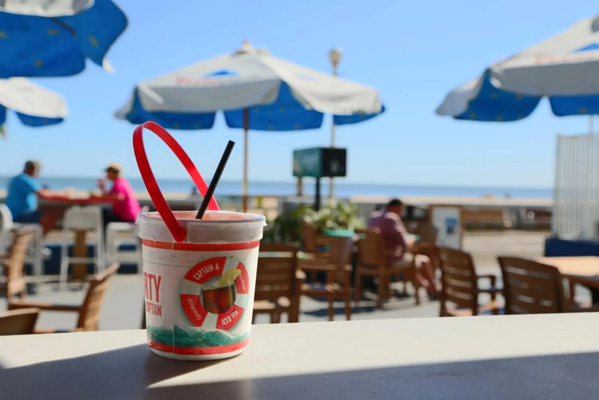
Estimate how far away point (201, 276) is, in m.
0.873
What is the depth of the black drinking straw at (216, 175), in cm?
92.3
